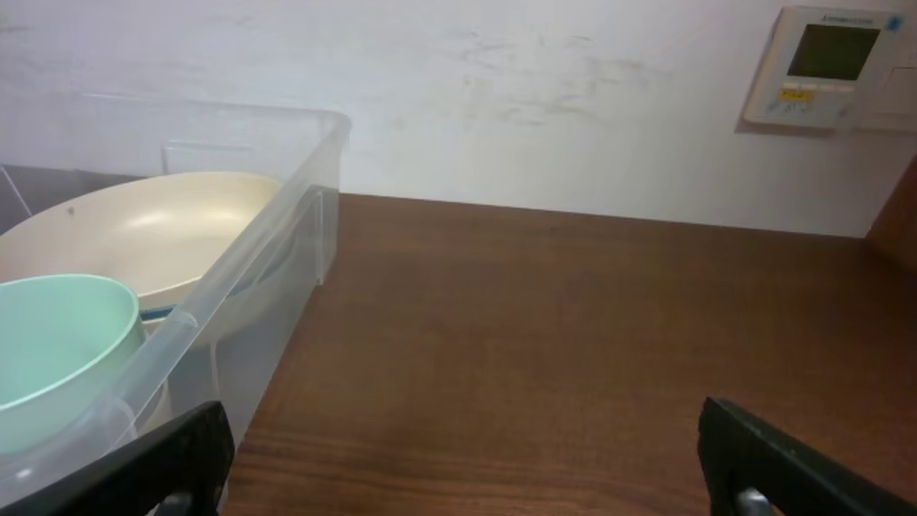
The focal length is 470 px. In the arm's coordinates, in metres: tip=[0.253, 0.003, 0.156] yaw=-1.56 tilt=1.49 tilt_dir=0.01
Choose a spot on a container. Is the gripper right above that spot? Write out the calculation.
Container: at (208, 357)
Spot straight below the gripper: below the picture
Gap right in the picture ≈ -0.113 m
Gap up in the picture ≈ 0.102 m
Picture right, in the arm's axes = (cos(yaw), sin(yaw)) = (cos(-1.56), sin(-1.56)) = (0.011, -1.000)
Picture up, in the arm's axes = (-sin(yaw), cos(yaw)) = (1.000, 0.011)
Move = gap right × picture right + gap up × picture up = -0.113 × (0.011, -1.000) + 0.102 × (1.000, 0.011) = (0.101, 0.114) m
Target = tip + move = (0.253, 0.003) + (0.101, 0.114) = (0.354, 0.117) m
Distance to move = √(0.101² + 0.114²) = 0.152 m
Lined up (within 0.02 m)? 0.152 ≥ 0.02, so no
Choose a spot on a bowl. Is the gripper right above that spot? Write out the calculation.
Bowl: at (72, 331)
Spot straight below the gripper: below the picture
Gap right in the picture ≈ -0.156 m
Gap up in the picture ≈ 0.084 m
Picture right, in the arm's axes = (cos(yaw), sin(yaw)) = (cos(-1.56), sin(-1.56)) = (0.011, -1.000)
Picture up, in the arm's axes = (-sin(yaw), cos(yaw)) = (1.000, 0.011)
Move = gap right × picture right + gap up × picture up = -0.156 × (0.011, -1.000) + 0.084 × (1.000, 0.011) = (0.082, 0.157) m
Target = tip + move = (0.253, 0.003) + (0.082, 0.157) = (0.335, 0.160) m
Distance to move = √(0.082² + 0.157²) = 0.177 m
Lined up (within 0.02 m)? 0.177 ≥ 0.02, so no
